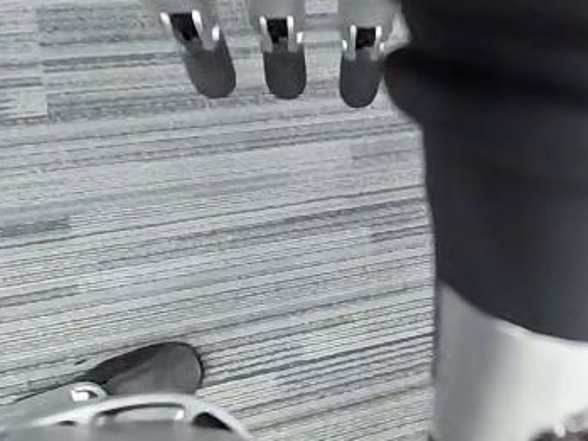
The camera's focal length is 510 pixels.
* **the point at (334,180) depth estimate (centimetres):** 63.0
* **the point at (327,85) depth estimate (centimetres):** 64.0
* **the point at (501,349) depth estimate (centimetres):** 6.2
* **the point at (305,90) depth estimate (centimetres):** 63.6
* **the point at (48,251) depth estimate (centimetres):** 59.9
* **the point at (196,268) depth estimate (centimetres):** 60.8
